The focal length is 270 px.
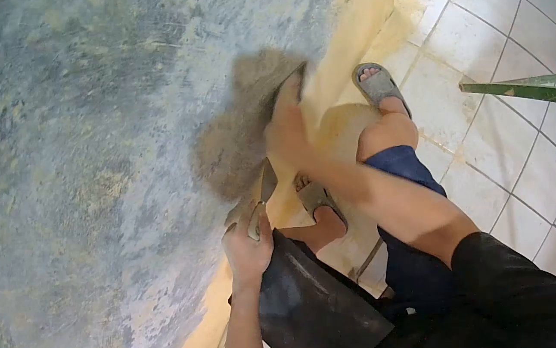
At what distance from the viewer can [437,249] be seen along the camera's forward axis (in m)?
0.302

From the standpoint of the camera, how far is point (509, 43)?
675 mm

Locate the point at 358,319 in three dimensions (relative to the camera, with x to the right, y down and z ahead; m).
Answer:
(0.129, 0.252, 0.393)

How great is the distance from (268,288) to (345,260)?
0.597m

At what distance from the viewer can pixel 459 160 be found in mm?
804

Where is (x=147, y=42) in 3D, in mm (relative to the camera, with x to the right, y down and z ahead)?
(-115, -107, 183)

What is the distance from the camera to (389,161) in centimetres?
39.5

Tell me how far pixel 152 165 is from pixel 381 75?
0.763m

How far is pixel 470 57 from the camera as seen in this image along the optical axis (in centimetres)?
75.2

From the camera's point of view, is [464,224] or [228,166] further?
[228,166]

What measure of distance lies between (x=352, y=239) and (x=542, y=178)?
2.829 ft

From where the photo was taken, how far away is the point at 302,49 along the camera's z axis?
0.450 m

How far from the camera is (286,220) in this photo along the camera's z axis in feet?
3.233

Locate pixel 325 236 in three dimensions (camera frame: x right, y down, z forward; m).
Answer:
(0.149, 0.199, 0.819)

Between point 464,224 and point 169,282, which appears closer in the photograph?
point 464,224

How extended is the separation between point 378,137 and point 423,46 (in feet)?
2.297

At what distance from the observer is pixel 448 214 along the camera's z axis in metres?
0.293

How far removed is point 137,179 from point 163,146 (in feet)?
0.150

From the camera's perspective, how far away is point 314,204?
35.65 inches

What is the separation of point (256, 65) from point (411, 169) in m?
0.291
